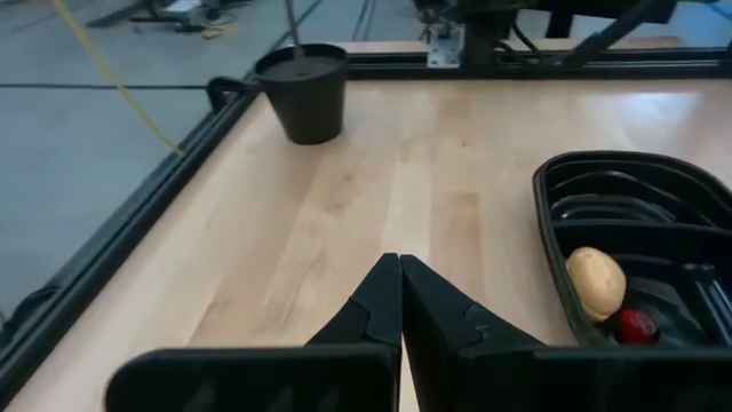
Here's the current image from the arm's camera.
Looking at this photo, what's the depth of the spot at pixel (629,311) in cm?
About 26.3 centimetres from the camera.
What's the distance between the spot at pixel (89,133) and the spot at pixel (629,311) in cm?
roughly 296.7 centimetres
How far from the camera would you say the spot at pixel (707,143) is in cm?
The depth is 43.6 centimetres.
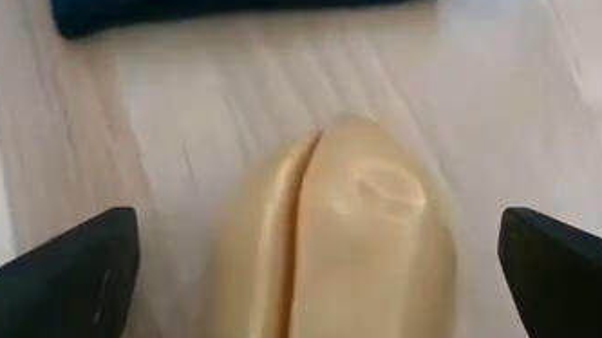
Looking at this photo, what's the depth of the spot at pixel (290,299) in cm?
About 8.9 centimetres from the camera.
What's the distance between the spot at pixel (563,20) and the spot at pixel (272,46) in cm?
roughly 8.2 centimetres
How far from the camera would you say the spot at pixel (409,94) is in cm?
The depth is 13.3 centimetres.
